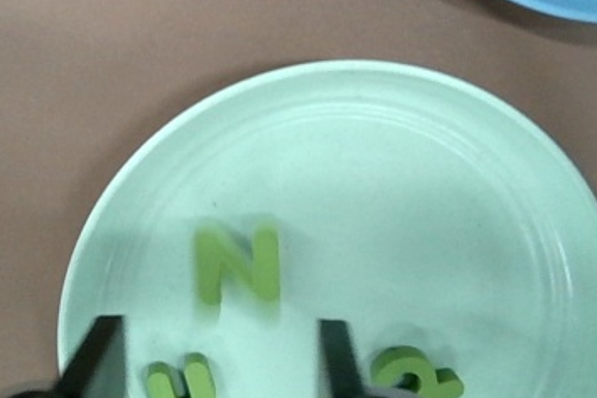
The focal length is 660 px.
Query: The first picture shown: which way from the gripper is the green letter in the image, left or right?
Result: right
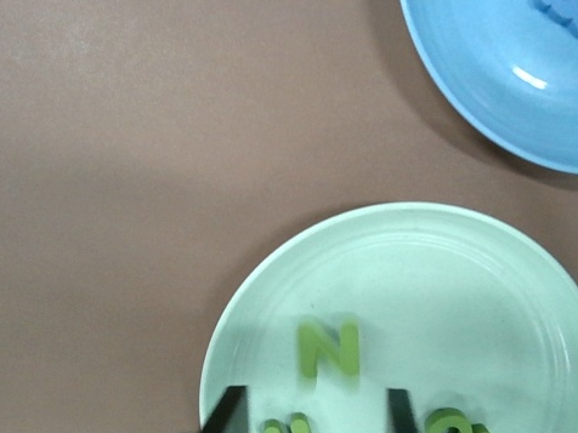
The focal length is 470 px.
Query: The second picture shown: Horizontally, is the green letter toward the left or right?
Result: right
